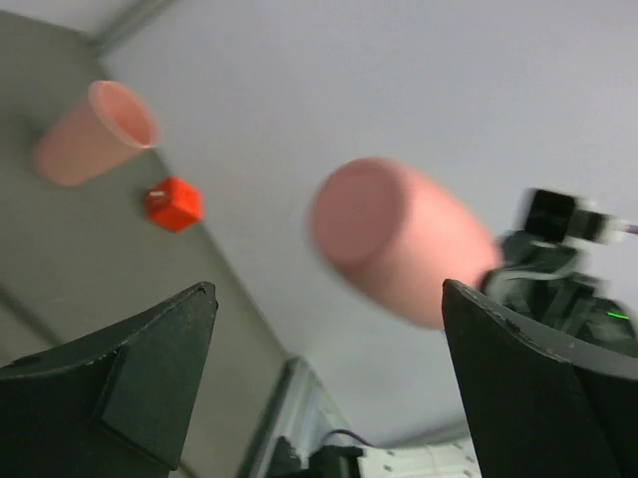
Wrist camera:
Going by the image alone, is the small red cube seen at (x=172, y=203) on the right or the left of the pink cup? left
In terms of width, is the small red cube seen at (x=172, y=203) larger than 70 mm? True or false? True.
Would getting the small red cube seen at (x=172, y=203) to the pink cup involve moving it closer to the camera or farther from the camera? closer
